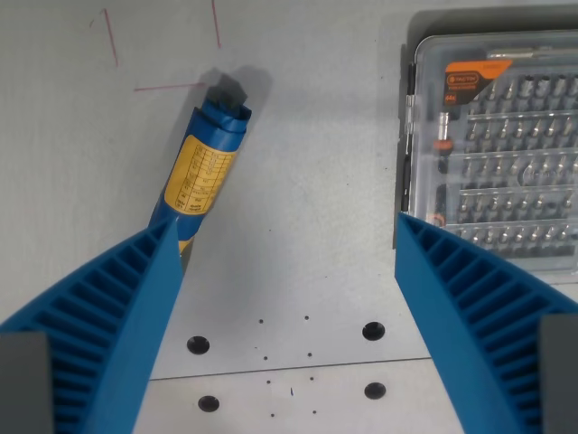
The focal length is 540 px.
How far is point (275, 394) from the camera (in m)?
0.467
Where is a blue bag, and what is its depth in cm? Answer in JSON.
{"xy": [203, 167], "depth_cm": 33.9}
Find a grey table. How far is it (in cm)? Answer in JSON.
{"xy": [307, 163], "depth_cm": 37.5}
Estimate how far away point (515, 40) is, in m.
0.331
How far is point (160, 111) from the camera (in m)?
0.358
